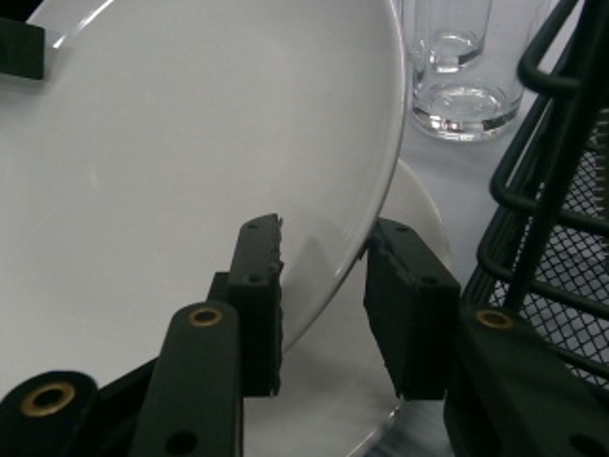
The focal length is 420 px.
Quick check: how far is the spot at column 42, row 98 from the spot at column 124, row 77?
[1] 12 mm [2] 18 mm [3] 45 mm [4] 29 mm
3
Which sits closer to the camera, the spot at column 42, row 98 or the spot at column 257, row 256, in this frame?
[1] the spot at column 257, row 256 [2] the spot at column 42, row 98
1
What's the camera's distance to the spot at column 231, row 187?
[1] 67 mm [2] 136 mm
2
Say whether the spot at column 469, row 227 is located less than 300 mm from the camera that shot this.
[1] No [2] Yes
2
In three-dimensional space, how far apart are the spot at column 469, row 227 and the spot at column 257, row 256?
[1] 74 mm [2] 228 mm [3] 130 mm [4] 42 mm
3
What's the length of the vector from the spot at column 295, row 419 to the spot at column 556, row 269?
[1] 295 mm [2] 182 mm [3] 113 mm [4] 70 mm
3
